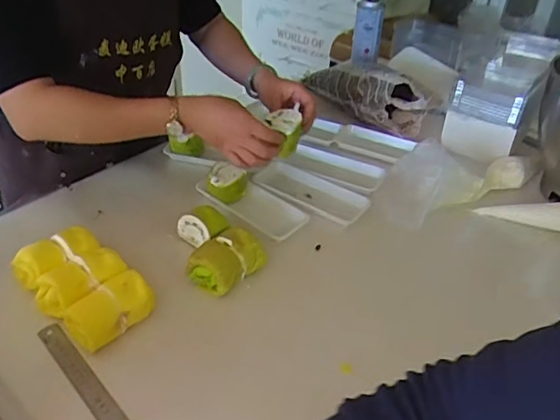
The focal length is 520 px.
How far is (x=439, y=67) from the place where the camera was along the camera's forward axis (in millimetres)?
1302

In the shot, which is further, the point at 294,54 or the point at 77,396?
the point at 294,54

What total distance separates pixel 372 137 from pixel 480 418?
0.76 meters

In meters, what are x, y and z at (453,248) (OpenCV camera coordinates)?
(0.277, 0.061, 0.849)

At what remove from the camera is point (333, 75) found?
111.1 cm

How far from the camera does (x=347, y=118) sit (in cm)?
106.8

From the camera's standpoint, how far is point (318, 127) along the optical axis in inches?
41.75

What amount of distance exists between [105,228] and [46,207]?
0.356 feet

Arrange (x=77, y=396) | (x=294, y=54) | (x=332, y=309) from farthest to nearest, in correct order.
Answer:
1. (x=294, y=54)
2. (x=332, y=309)
3. (x=77, y=396)

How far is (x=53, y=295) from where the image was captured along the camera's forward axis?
2.121 feet

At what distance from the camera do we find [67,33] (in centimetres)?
74.7

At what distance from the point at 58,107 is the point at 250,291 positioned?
1.239 ft

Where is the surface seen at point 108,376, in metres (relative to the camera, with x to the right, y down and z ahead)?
(-0.202, 0.196, 0.605)

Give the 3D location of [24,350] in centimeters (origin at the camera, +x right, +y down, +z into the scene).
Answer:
(-31.4, 17.3, 62.7)

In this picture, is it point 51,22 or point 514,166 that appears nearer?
point 51,22

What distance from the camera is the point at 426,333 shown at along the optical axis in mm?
817

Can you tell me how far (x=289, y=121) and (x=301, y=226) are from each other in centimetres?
16.6

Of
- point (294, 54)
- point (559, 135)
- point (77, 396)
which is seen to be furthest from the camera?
point (294, 54)

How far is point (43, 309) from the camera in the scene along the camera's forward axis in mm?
666

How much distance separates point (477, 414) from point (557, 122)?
671 millimetres

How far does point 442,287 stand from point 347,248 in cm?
16.2

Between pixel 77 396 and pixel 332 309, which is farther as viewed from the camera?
pixel 332 309

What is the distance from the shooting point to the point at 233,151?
2.600ft
